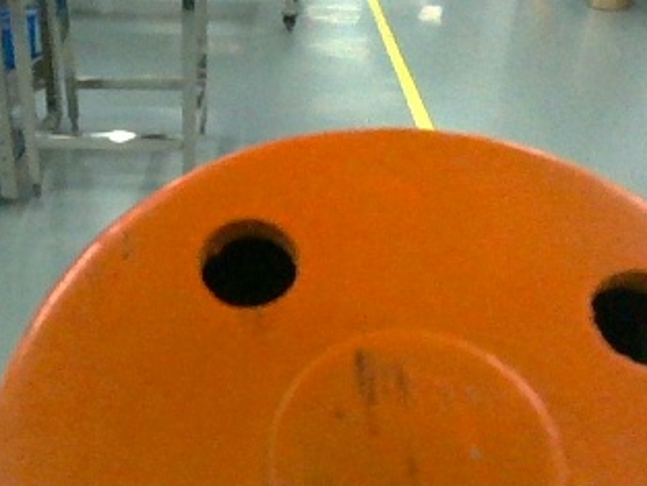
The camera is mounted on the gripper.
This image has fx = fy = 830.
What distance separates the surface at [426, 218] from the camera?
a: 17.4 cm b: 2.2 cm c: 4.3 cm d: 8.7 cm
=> d
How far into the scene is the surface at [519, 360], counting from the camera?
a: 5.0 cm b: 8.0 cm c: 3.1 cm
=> b
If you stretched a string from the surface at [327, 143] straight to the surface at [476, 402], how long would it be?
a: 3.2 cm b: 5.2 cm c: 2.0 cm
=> a
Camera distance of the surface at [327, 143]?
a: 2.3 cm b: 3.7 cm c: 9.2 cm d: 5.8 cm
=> c
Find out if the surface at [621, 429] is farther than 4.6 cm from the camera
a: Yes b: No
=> a
